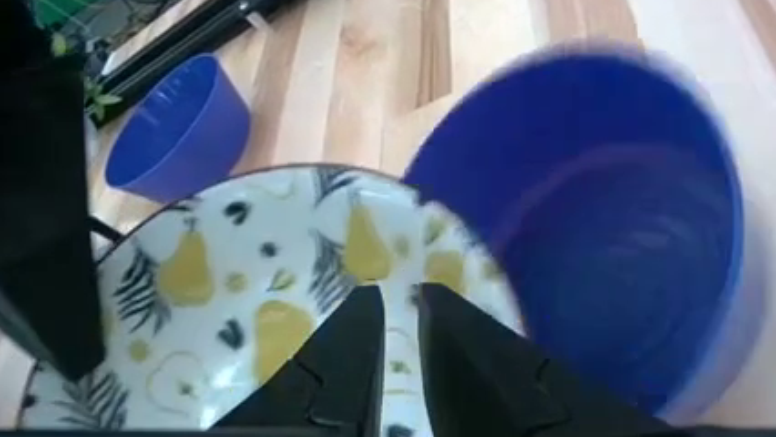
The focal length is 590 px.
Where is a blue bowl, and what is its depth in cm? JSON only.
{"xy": [578, 162], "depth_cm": 22.0}
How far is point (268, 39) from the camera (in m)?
0.527
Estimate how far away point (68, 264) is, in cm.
14.6
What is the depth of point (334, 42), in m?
0.443
